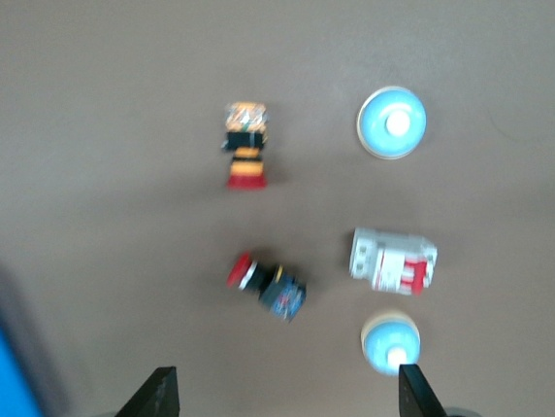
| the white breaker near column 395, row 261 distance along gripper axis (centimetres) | 17.2 |
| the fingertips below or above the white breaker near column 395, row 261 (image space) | below |
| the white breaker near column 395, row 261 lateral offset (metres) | right by 0.086 |
